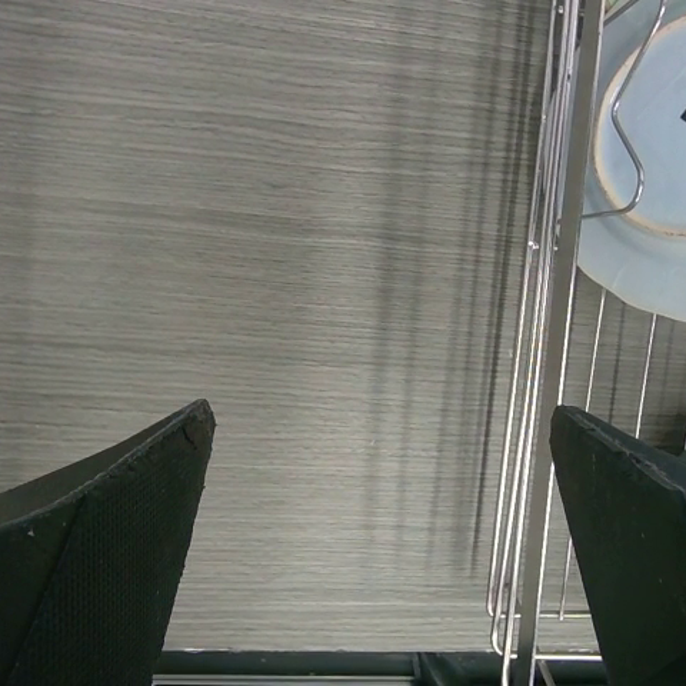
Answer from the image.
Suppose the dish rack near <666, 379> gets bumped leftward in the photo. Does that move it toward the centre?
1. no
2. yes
2

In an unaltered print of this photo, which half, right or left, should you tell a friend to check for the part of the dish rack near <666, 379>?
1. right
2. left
1

